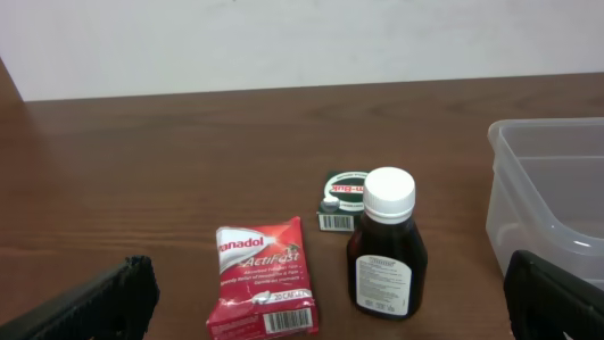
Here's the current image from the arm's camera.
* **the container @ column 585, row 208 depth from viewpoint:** 323 millimetres
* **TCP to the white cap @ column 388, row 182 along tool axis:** 111 millimetres
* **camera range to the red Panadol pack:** 236 millimetres
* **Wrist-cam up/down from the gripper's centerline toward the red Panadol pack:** Down
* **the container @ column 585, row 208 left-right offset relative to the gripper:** Right by 233 millimetres
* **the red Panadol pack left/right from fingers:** Left by 36 millimetres
